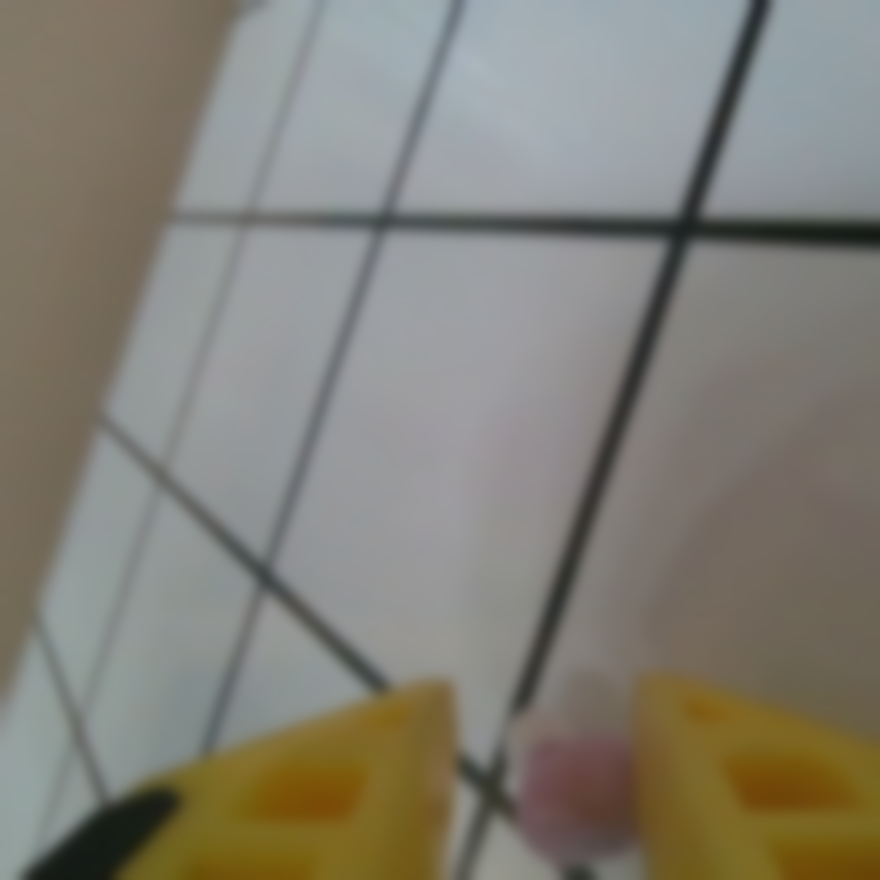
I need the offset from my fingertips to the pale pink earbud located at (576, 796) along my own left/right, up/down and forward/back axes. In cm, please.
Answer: 0.4 cm right; 1.3 cm down; 0.2 cm back
